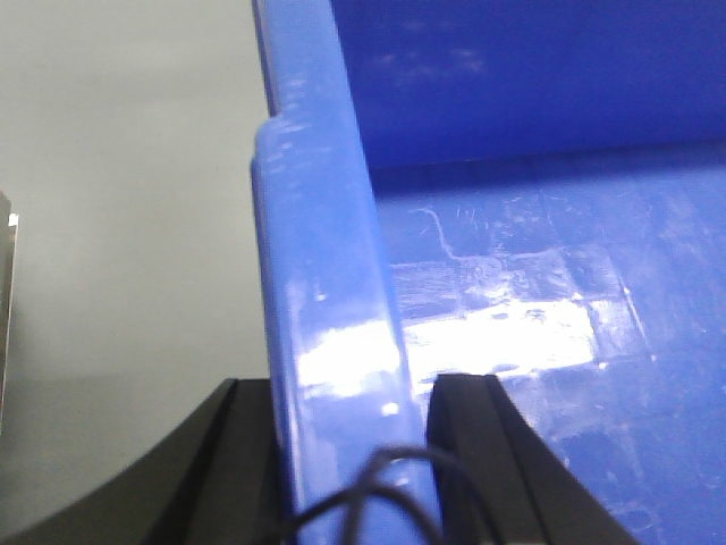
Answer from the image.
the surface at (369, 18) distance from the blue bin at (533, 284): 0.145 meters.
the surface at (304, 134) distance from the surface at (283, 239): 0.022 meters.
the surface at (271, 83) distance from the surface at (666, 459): 0.243 meters.
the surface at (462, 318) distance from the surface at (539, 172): 0.100 meters.
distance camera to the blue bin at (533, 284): 0.272 meters.
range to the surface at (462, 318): 0.288 meters.
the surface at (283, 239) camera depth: 0.110 meters.
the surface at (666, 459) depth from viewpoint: 0.254 meters.
